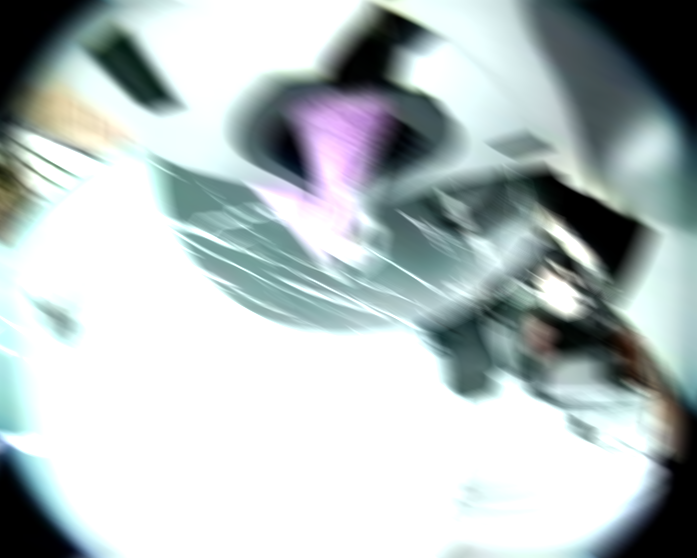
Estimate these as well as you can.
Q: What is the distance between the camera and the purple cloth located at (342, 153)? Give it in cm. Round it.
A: 6 cm
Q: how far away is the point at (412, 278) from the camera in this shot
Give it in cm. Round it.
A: 35 cm
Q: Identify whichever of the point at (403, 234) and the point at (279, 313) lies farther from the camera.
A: The point at (279, 313)
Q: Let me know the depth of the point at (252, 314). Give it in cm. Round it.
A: 61 cm
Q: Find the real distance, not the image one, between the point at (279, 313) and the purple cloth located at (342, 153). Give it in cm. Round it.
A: 48 cm
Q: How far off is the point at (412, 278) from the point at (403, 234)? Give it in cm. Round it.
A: 12 cm
